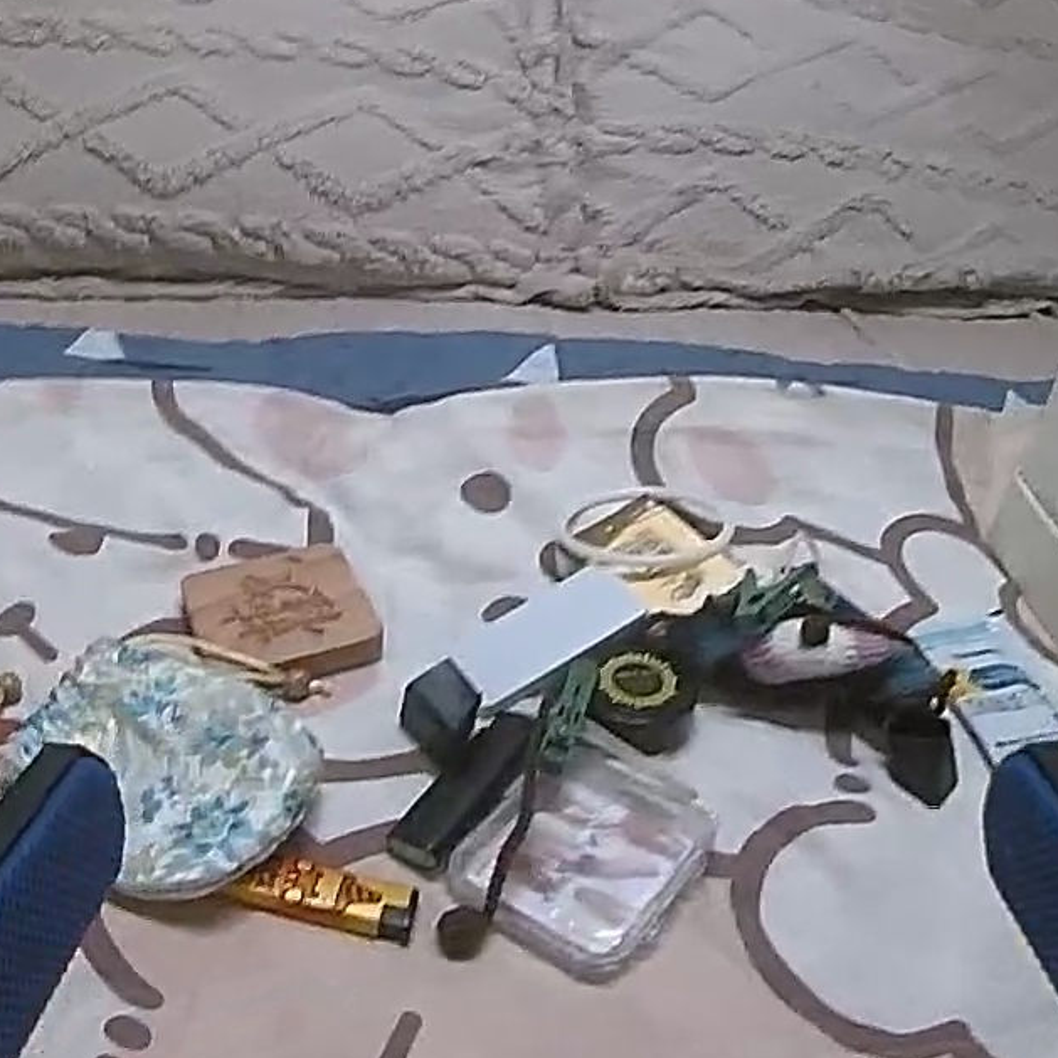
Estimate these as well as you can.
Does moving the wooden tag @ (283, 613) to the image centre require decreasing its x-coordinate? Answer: no
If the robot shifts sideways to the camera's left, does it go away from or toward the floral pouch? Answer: toward
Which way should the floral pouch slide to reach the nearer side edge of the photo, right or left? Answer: left
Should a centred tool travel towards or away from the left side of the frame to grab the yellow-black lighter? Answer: towards
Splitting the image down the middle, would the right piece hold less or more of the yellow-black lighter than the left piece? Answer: less
